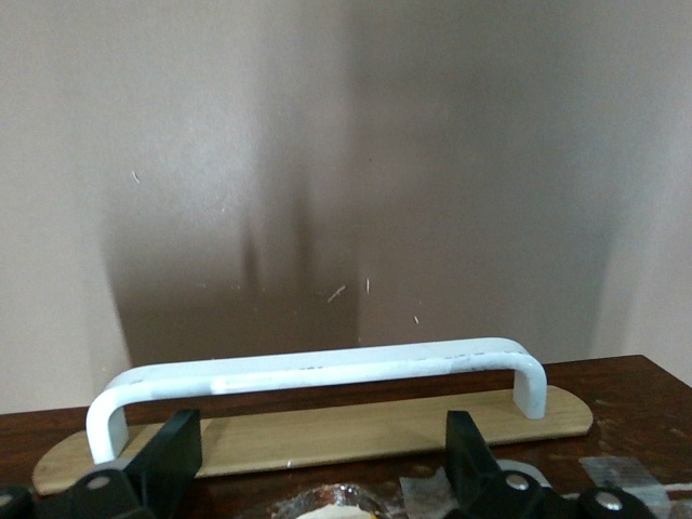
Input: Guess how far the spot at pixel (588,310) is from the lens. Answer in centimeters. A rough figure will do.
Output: about 33 cm
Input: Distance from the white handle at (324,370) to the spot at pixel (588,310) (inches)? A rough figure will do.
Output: about 11 in
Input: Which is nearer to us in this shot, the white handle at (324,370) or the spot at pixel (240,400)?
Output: the white handle at (324,370)
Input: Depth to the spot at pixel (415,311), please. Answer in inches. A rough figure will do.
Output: about 12 in
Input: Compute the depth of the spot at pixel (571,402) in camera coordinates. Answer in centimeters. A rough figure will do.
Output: about 18 cm
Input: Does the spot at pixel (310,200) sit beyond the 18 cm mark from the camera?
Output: yes
